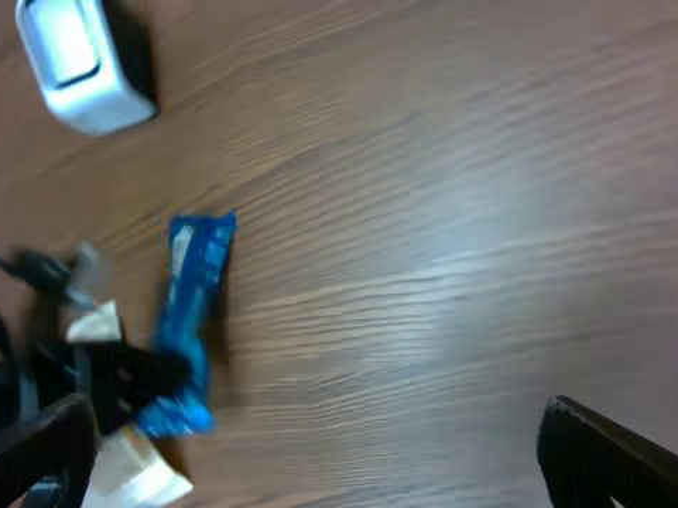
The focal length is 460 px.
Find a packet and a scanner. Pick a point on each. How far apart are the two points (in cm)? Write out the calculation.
Packet: at (191, 318), depth ≈ 38.8 cm
Scanner: at (79, 64), depth ≈ 41.6 cm
Offset across the image ≈ 25.3 cm
Depth offset = 41.6 - 38.8 = 2.8 cm
Total distance = sqrt(offset across the image^2 + depth offset^2) = sqrt(25.3^2 + 2.8^2) = 25.5 cm
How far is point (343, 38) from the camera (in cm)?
39.2
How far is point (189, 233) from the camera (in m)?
0.416
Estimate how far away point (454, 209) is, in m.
0.350
